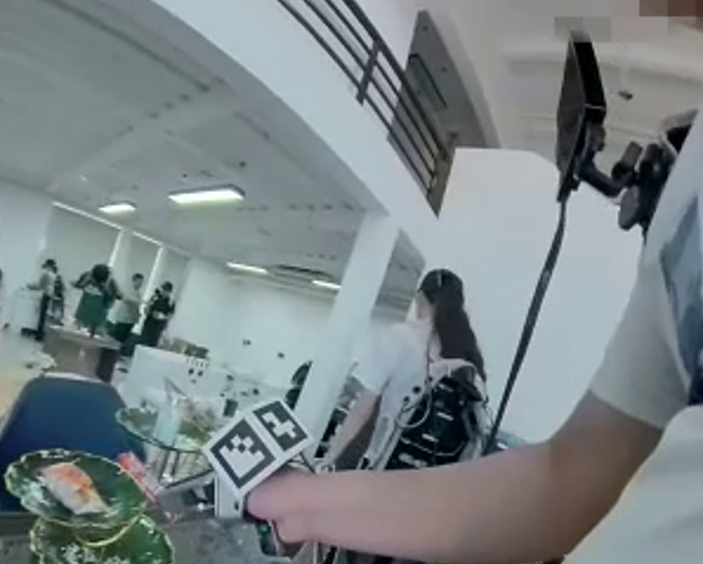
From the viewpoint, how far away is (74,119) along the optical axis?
9.452 ft

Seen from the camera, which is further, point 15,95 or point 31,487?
point 15,95

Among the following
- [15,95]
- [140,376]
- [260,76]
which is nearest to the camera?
[260,76]

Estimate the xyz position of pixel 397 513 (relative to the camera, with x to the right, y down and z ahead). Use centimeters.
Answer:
(5.3, 19.0, 27.8)

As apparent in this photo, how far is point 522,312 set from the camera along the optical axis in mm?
3356

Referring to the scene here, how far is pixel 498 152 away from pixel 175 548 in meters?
4.379

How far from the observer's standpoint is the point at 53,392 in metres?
0.648

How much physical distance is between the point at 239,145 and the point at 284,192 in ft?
3.005

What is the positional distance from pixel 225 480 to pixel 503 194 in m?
4.026

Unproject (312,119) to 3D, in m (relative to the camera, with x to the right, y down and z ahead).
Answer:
(-0.184, -0.994, 2.260)

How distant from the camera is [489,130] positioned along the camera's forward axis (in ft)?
18.425

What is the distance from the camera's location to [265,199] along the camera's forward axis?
4302 mm

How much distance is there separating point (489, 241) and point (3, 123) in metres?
5.248

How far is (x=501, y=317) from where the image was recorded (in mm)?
3416

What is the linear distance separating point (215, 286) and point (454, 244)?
141.40 inches

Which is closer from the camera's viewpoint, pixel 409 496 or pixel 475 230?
pixel 409 496

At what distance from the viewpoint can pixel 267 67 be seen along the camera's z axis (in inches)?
75.28

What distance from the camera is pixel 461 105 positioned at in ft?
20.878

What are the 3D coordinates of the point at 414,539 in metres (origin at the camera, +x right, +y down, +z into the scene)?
(0.071, 0.210, 0.270)

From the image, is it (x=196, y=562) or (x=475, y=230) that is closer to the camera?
(x=196, y=562)

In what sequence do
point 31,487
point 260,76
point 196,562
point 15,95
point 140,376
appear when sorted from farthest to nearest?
point 140,376
point 15,95
point 260,76
point 196,562
point 31,487

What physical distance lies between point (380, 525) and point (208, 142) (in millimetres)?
3520

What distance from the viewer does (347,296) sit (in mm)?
3127
